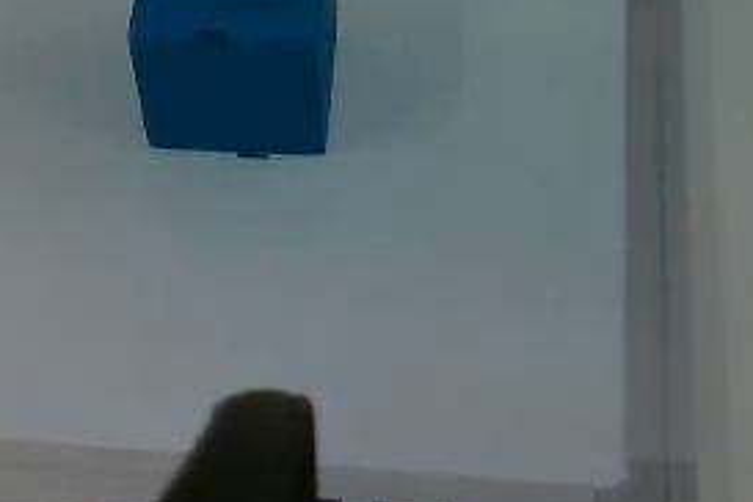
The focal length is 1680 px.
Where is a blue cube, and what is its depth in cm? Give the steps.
Location: (235, 28)
Opposite edges: (131, 27), (335, 33)
Span in pixels = √((335 - 131)² + (33 - 27)²) = 204 px
Physical span ≈ 5.3 cm
Distance = focal length · physical span / span in pixels = 1680 · 5.3 / 204 = 43.6 cm
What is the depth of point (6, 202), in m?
0.46
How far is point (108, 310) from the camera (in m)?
0.43
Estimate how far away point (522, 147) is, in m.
0.47
